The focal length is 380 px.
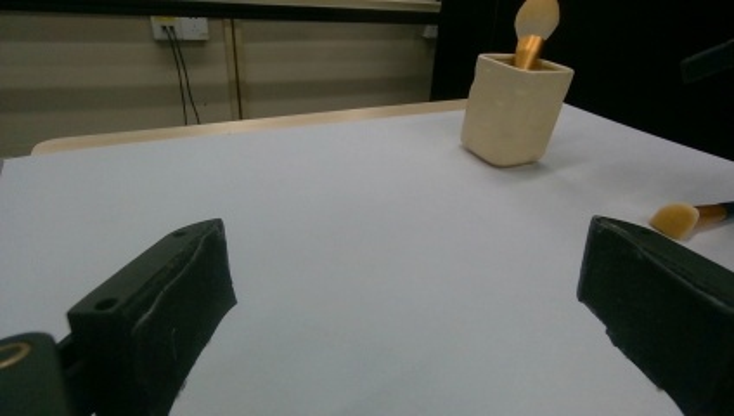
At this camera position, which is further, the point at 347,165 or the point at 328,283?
the point at 347,165

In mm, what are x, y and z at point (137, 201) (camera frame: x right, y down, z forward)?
(-190, -5, 309)

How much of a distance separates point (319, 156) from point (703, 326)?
372 mm

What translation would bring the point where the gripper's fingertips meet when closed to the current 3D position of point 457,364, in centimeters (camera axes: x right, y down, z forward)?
(4.0, 7.9, 9.3)

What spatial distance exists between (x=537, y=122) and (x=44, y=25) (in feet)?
4.506

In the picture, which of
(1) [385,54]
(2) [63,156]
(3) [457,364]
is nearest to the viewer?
(3) [457,364]

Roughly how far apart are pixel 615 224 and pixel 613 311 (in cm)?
1.9

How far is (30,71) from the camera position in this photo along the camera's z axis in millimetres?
1112

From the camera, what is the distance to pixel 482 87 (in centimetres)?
41.0

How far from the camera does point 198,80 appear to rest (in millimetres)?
1365

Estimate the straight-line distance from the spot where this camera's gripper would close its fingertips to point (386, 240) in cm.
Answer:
18.4

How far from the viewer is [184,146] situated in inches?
15.79

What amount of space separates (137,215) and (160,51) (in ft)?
3.983

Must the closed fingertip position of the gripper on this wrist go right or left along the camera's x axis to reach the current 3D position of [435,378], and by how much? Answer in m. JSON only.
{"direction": "right", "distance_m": 0.026}

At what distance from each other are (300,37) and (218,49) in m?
0.320

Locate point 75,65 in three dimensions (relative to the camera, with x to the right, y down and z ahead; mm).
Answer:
(-908, -446, 1158)

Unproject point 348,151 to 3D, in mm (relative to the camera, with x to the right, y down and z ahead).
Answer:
(-21, -65, 428)

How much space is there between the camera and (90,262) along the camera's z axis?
24.6 cm

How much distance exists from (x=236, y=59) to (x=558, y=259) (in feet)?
4.634

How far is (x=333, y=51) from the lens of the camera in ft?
5.197

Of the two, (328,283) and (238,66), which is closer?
(328,283)

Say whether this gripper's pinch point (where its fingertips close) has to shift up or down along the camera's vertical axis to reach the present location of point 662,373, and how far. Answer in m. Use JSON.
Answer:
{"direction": "down", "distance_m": 0.024}

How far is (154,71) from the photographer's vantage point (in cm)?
127.5

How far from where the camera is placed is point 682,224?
0.333 m

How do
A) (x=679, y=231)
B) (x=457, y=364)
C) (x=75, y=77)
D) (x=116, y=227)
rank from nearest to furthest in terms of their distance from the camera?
1. (x=457, y=364)
2. (x=116, y=227)
3. (x=679, y=231)
4. (x=75, y=77)

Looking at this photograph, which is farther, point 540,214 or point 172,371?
point 540,214

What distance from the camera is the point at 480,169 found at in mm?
420
